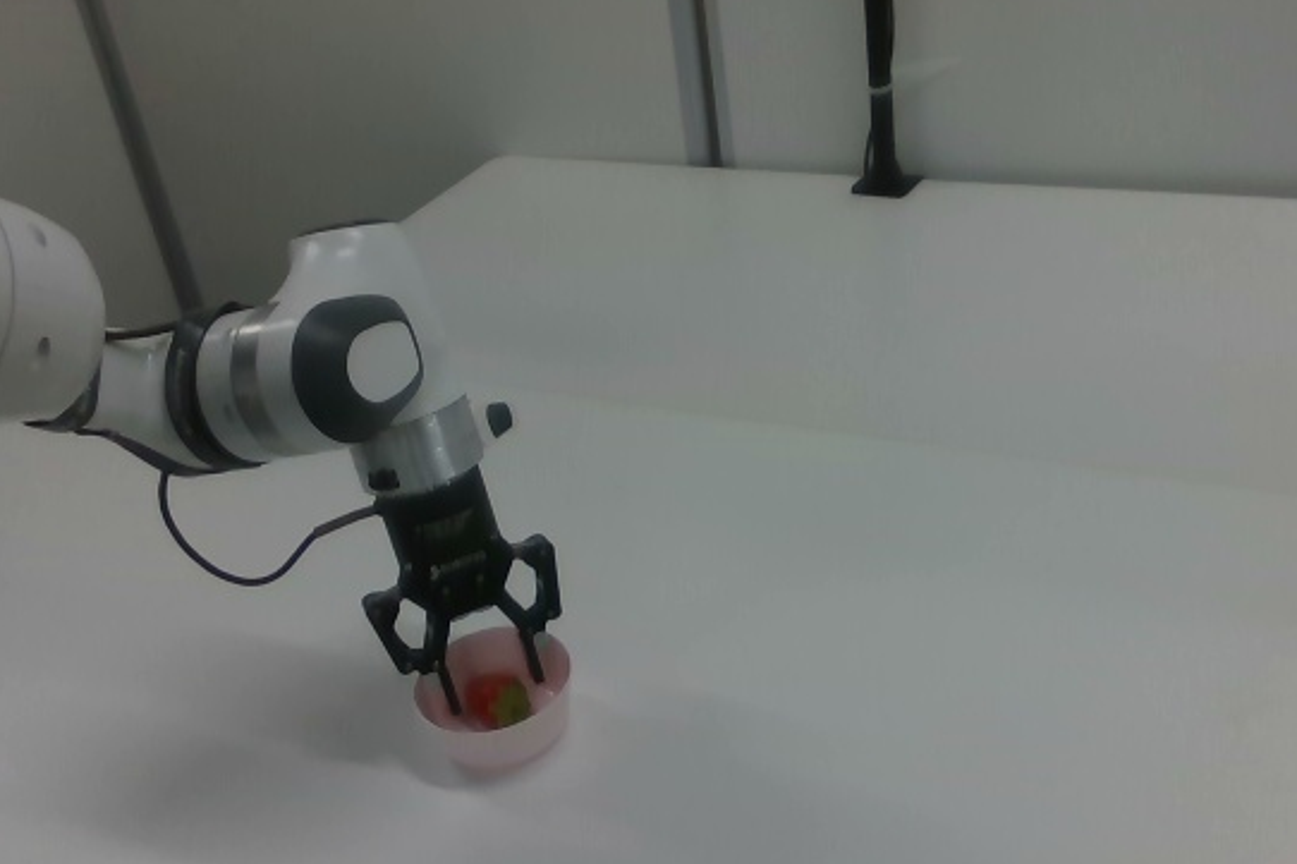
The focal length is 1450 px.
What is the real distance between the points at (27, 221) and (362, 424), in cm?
25.5
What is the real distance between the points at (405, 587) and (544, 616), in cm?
10.3
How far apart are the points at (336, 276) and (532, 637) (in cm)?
30.6
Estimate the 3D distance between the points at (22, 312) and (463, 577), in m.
0.426
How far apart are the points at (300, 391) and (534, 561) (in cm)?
25.0
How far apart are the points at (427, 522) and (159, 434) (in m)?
0.184
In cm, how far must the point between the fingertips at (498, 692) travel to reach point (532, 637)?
5.0
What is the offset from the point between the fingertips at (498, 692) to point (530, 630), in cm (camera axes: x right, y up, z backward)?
2.5, 4.8, 1.7
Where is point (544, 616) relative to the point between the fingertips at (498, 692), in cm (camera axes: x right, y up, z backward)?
3.5, 5.8, 1.5
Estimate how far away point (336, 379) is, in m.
0.867
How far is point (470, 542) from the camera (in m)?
1.002
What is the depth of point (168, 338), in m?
0.908
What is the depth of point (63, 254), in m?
0.686
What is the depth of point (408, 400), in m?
0.958
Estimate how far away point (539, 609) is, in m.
1.060
